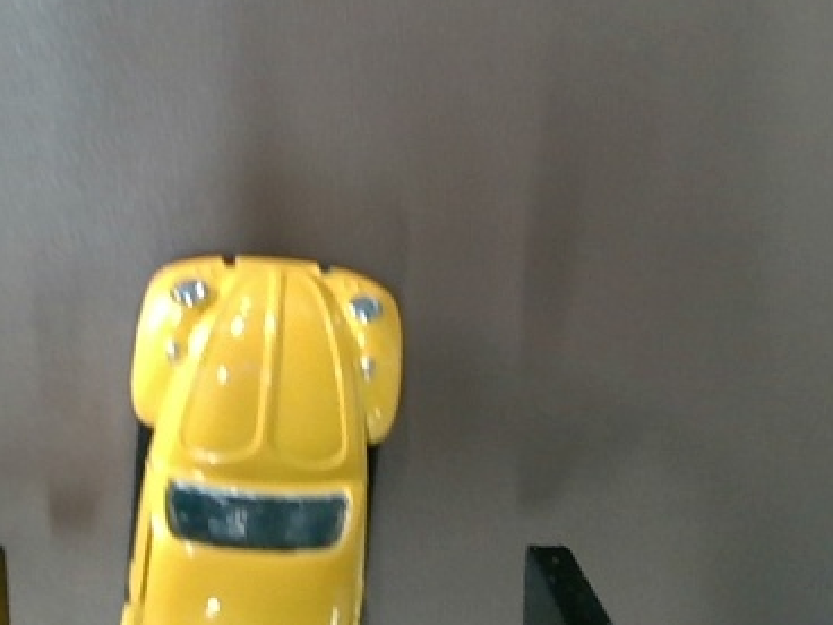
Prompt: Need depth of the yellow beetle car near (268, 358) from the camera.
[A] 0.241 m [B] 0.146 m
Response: [B]

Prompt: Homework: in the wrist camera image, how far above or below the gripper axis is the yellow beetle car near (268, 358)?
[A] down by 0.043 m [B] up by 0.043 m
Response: [B]

